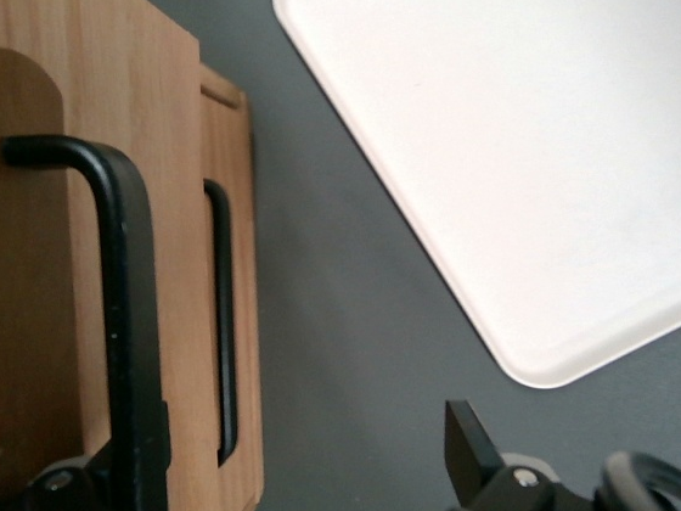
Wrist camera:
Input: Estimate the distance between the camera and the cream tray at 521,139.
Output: 13.6 in.
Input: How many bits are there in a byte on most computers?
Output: Eight bits
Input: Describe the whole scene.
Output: A pale tray with rounded corners lies on a plain grey surface. To the left are light wooden panels with black handles. Dark gripper parts show along the bottom edge.
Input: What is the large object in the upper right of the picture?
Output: A white tray
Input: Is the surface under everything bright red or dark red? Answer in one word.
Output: Grey
